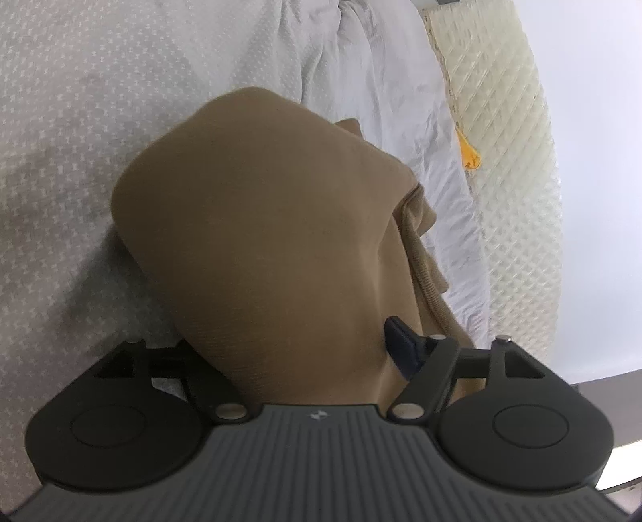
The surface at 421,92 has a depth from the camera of 0.64 meters.
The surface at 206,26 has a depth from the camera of 0.17 meters.
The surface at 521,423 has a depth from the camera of 0.05 meters.
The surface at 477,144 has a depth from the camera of 0.92 meters.
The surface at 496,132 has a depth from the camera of 0.88 meters.
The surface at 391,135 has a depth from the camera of 0.57 meters.
